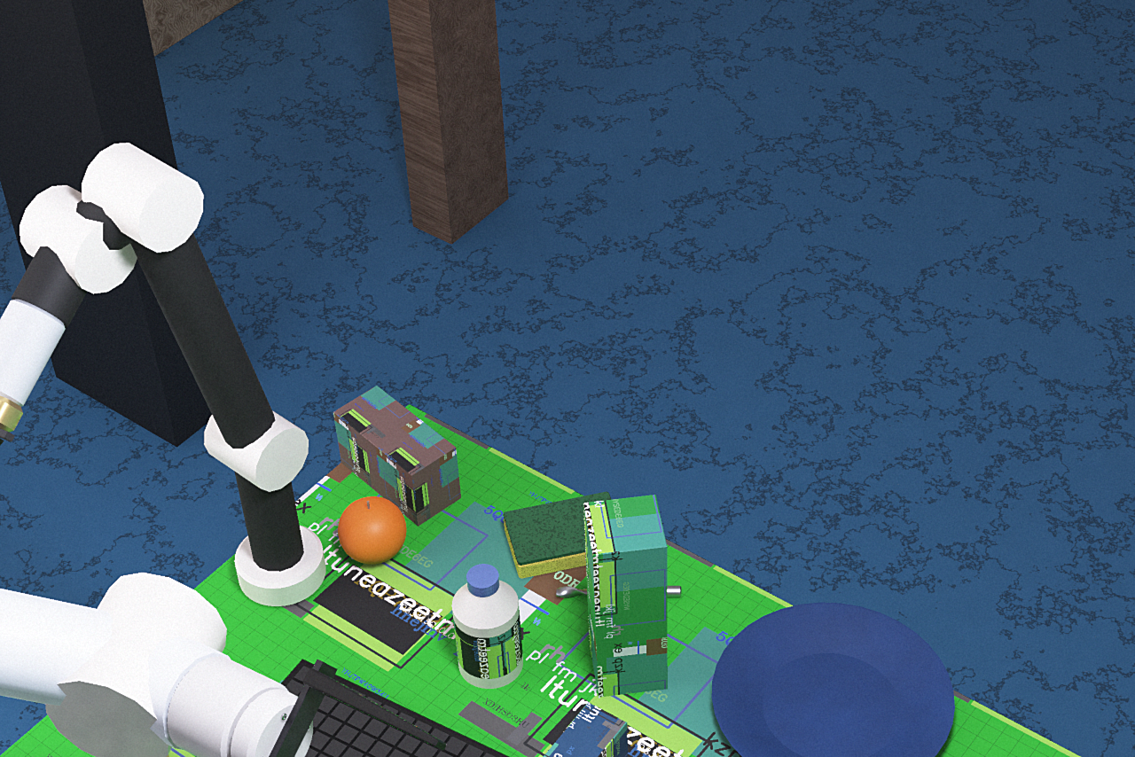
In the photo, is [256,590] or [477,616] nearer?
[477,616]

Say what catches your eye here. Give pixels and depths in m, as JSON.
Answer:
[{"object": "plate", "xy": [832, 686], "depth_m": 1.881}, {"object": "bottle", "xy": [488, 629], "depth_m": 1.840}]

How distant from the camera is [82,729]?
1.49 metres

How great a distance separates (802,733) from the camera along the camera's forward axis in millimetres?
1842

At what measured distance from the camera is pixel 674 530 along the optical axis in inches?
119.55

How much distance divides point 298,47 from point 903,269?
1375 millimetres

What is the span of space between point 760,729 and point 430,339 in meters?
1.64

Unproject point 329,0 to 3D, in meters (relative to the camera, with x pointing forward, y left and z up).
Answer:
(4.194, 0.504, 0.801)

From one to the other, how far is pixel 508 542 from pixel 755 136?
74.95 inches

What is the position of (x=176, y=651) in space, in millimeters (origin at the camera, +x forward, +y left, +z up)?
(1468, 290, -203)

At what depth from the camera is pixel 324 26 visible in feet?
13.52

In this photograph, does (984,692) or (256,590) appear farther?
(984,692)

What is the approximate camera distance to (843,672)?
1893mm

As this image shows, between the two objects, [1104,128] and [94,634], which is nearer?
[94,634]

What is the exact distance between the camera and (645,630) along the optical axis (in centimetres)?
182.8

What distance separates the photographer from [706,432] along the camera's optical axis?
3.19m

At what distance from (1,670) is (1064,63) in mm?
2971

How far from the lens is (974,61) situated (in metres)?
3.94
